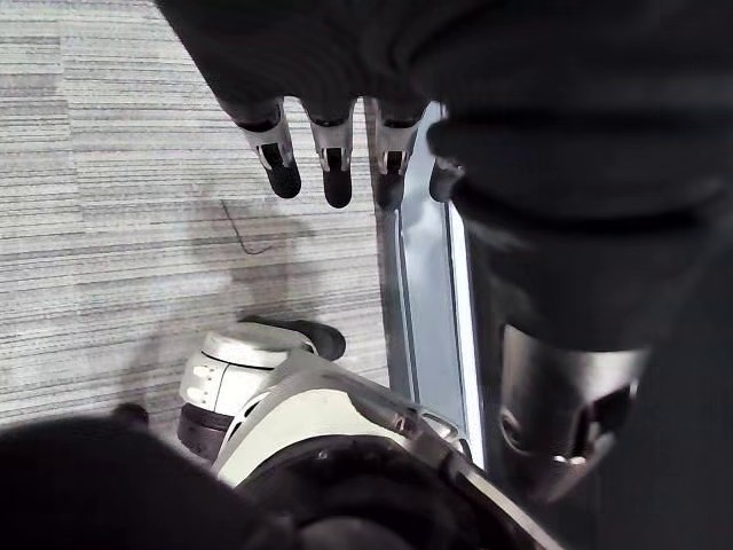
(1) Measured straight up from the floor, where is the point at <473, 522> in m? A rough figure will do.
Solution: About 0.53 meters.
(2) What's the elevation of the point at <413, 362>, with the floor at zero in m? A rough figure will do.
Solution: About 0.13 meters.
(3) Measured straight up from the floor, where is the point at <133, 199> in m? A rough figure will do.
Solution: About 0.00 meters.
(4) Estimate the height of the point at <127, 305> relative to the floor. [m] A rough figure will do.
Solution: About 0.00 meters.
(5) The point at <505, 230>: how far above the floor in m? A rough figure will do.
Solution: About 0.57 meters.
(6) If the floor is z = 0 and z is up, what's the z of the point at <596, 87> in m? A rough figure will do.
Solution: About 0.59 meters.
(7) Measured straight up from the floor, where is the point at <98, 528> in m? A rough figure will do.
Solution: About 0.57 meters.
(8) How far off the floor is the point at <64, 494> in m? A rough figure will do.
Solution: About 0.57 meters.
